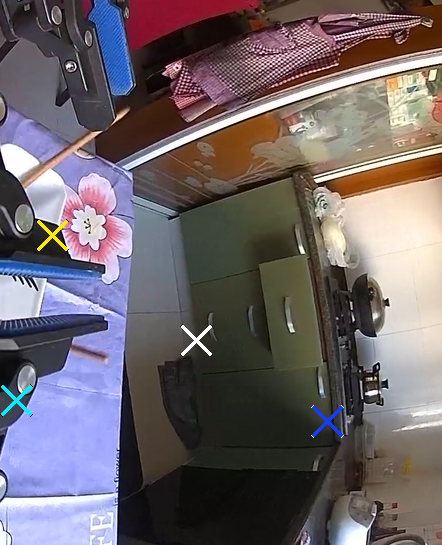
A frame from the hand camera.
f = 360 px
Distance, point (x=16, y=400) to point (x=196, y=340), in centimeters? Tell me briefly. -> 178 centimeters
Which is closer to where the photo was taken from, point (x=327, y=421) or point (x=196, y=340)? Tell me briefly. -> Point (x=327, y=421) is in front.
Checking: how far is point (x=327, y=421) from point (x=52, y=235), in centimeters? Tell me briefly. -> It's about 160 centimeters.
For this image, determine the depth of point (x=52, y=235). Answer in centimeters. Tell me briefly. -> Approximately 9 centimeters.
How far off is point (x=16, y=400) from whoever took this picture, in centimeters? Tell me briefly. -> That's 7 centimeters.
